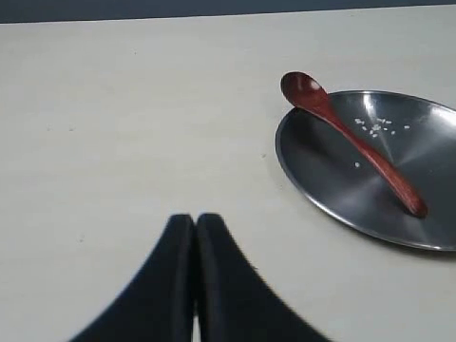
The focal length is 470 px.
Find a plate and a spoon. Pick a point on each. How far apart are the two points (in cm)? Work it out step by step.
Plate: at (441, 148), depth ~ 40.9 cm
Spoon: at (301, 89), depth ~ 44.5 cm
Difference across the image ~ 12.4 cm
Depth difference = 44.5 - 40.9 = 3.6 cm
Total distance = sqrt(difference across the image**2 + depth difference**2) = sqrt(12.4**2 + 3.6**2) = 12.9 cm
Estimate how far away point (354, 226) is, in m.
0.327
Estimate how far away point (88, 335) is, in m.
0.067
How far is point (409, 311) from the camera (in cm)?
28.6
